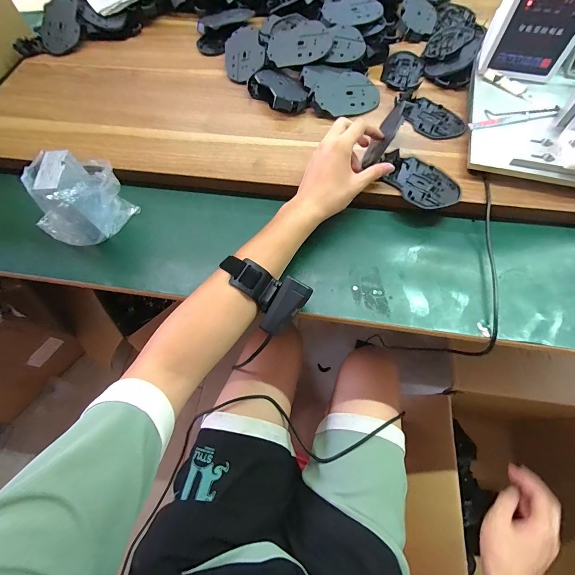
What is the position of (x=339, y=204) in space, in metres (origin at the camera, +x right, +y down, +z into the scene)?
(0.066, -0.107, 0.395)

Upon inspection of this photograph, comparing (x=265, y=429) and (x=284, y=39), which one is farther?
(x=284, y=39)

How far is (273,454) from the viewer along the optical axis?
0.491 metres

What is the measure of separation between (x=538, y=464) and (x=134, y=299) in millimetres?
1350

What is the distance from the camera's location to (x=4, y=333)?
800 millimetres

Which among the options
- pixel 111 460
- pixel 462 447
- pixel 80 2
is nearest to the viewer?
pixel 111 460

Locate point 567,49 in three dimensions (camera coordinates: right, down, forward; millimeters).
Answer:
(409, -348, 449)

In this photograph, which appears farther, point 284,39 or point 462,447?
point 462,447

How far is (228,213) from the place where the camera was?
1.501 ft

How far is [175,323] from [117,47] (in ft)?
2.153

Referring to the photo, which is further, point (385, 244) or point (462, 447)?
point (462, 447)

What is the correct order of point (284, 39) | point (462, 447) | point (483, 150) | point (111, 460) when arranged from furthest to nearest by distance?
point (462, 447) → point (284, 39) → point (483, 150) → point (111, 460)

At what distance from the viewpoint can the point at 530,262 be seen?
0.415m

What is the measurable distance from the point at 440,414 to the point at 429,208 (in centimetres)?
46.2

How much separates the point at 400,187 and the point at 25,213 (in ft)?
2.067

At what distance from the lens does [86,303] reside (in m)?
0.951

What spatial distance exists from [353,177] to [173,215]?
10.26 inches

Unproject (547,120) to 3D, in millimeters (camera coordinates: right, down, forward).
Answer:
(384, -248, 456)

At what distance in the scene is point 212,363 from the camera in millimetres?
352

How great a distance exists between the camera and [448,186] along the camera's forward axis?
432 millimetres

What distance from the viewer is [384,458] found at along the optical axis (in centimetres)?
45.2

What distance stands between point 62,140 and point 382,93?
1.721 ft

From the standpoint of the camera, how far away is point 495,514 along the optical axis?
40.8 cm
